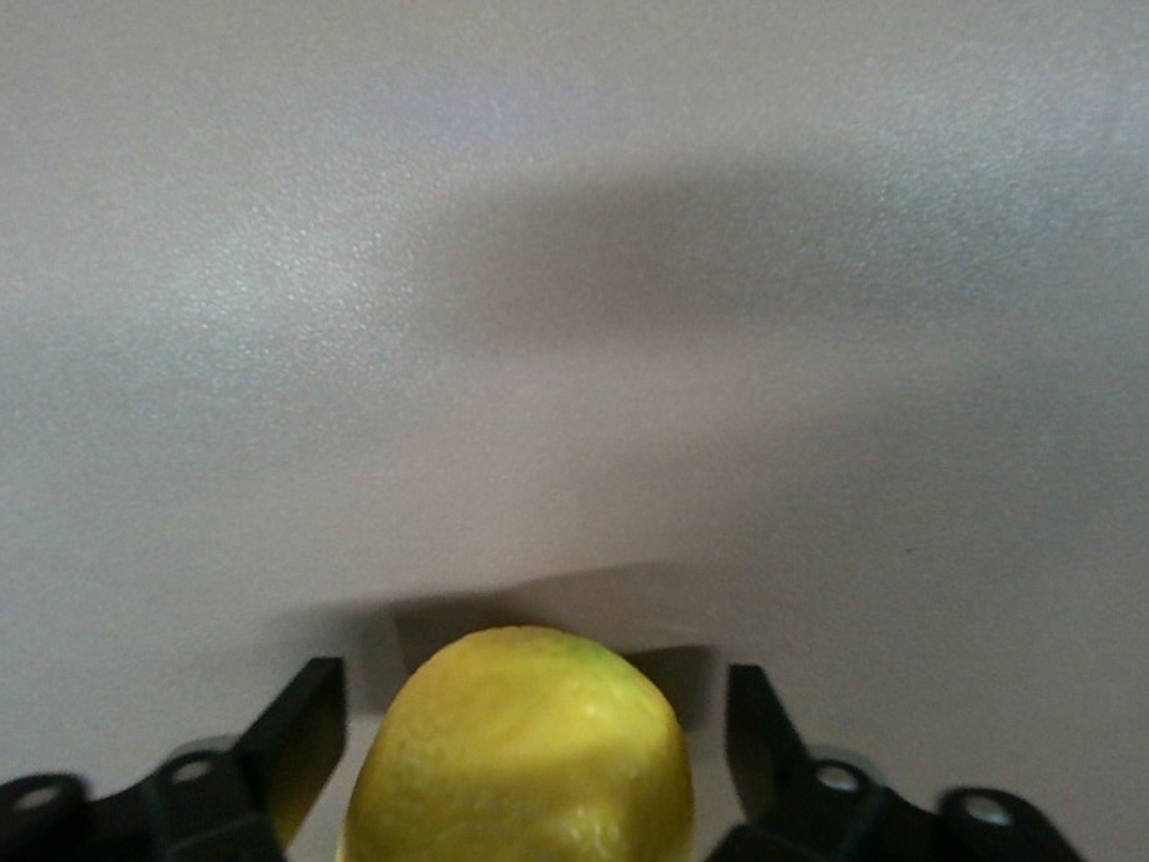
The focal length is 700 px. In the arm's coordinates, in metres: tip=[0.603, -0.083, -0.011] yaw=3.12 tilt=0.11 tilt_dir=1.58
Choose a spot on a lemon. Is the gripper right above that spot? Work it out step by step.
Lemon: pixel (521, 774)
Going straight down, the gripper lands at: (536, 701)
Error right in the image ≈ 0.001 m
Error up in the image ≈ 0.025 m (measured in the arm's xy plane; from this camera angle, the point appears below the landing spot)
Image right, in the arm's axes = (cos(yaw), sin(yaw)) = (cos(3.12), sin(3.12)) = (-1.000, 0.022)
Image up, in the arm's axes = (-sin(yaw), cos(yaw)) = (-0.022, -1.000)
Move = error right × image right + error up × image up = 0.001 × (-1.000, 0.022) + 0.025 × (-0.022, -1.000) = (-0.002, -0.025) m
Target = tip + move = (0.603, -0.083) + (-0.002, -0.025) = (0.601, -0.108) m
Length of the move = √((-0.002)² + (-0.025)²) = 0.025 m
Lined up (within 0.02 m)? 0.025 ≥ 0.02, so no
